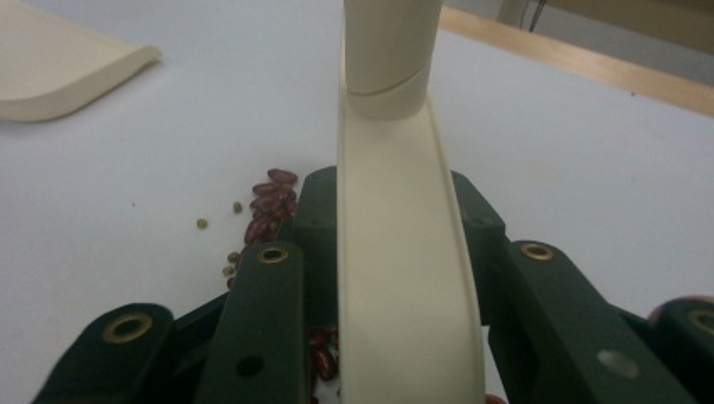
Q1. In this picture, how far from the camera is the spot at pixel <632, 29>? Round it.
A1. 114 centimetres

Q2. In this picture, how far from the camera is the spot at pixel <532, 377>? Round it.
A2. 6 centimetres

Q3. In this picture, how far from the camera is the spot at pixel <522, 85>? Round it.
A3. 29 centimetres

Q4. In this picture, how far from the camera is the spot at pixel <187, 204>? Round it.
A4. 19 centimetres

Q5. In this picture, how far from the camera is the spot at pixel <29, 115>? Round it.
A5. 22 centimetres

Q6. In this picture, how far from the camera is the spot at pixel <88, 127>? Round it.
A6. 22 centimetres

